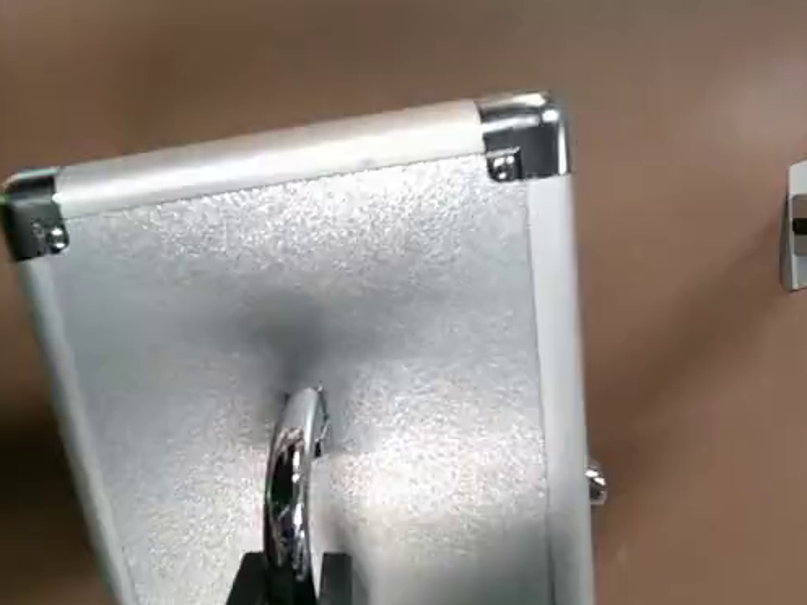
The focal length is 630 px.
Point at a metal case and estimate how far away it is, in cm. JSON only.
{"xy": [383, 259], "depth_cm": 15.6}
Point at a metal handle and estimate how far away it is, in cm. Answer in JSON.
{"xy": [300, 435], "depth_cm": 14.1}
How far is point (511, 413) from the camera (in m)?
0.163
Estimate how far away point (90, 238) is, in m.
0.153
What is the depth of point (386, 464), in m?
0.167
